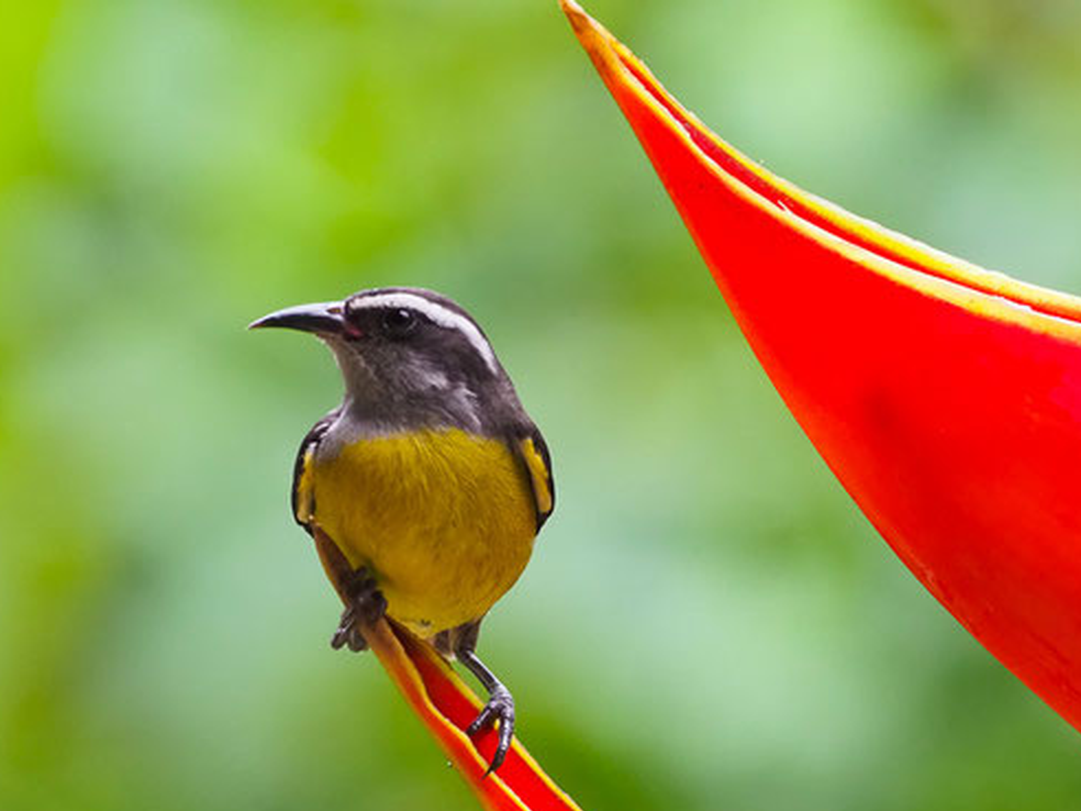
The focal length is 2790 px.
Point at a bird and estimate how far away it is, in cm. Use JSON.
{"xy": [422, 475], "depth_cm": 38.5}
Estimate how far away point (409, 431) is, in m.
0.39
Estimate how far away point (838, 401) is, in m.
0.30
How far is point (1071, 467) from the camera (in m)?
0.30
